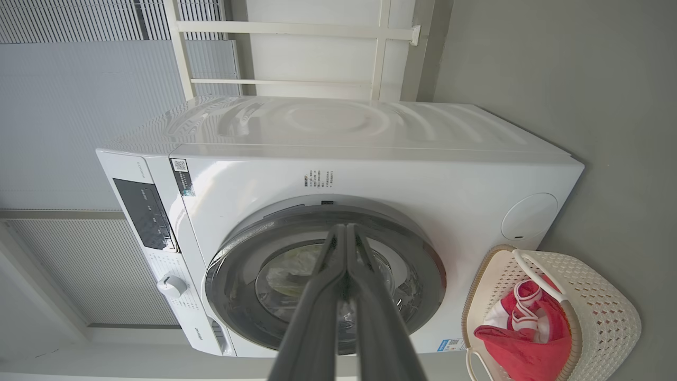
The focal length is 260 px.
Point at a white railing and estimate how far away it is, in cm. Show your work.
Location: (384, 33)
Edge pixels: (174, 50), (384, 50)
Size in the image = 384 - 174 = 210 px
Actual size ≈ 75.5 cm
Depth = focal length · actual size / size in the image = 260 · 75.5 / 210 = 93.5 cm
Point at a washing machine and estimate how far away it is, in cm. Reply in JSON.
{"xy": [245, 171], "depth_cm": 38.7}
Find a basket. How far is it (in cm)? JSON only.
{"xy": [603, 316], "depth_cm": 32.0}
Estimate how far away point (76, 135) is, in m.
1.099
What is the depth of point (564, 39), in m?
0.441
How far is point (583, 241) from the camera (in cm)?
41.4
